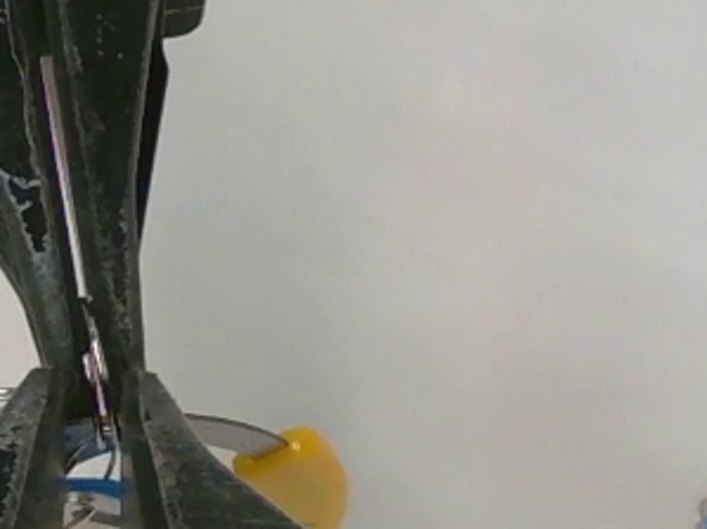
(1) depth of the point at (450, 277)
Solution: 50.0 centimeters
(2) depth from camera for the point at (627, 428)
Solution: 50.2 centimeters
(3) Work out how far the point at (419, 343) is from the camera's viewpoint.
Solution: 47.3 centimeters
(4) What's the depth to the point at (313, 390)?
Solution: 43.5 centimeters
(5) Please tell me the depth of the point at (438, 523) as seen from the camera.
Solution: 43.2 centimeters
